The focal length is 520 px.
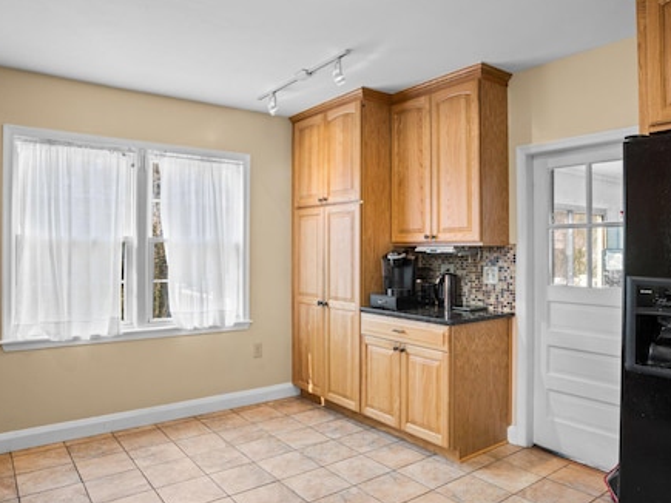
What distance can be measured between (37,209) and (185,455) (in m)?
1.98

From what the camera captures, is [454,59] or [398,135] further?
[398,135]

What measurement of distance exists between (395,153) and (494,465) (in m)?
2.37

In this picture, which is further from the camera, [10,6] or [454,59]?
[454,59]

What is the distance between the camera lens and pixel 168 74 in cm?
366

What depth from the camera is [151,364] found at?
13.5 feet

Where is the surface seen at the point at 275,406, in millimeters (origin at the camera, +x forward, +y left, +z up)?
(4531, 521, -1348)

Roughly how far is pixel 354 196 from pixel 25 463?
2860 millimetres

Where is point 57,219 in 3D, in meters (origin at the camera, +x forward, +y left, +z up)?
(3.69, 1.96, 0.23)

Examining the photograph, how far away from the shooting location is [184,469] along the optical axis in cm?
324

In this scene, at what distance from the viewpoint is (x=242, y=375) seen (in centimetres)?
455

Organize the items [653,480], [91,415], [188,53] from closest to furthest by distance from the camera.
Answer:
[653,480], [188,53], [91,415]

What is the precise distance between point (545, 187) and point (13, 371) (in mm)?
3831

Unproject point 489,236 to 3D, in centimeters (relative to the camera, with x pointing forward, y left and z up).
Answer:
(349, -105, 10)

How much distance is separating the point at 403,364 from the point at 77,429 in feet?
7.82

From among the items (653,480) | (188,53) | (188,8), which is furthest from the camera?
(188,53)

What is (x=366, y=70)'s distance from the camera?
3.54 metres

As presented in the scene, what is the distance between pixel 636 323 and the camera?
198 cm

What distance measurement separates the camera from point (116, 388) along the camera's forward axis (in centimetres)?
397

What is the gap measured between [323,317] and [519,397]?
169cm

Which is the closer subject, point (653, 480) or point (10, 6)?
point (653, 480)

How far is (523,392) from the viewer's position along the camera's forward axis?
3540 millimetres

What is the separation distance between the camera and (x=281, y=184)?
478cm
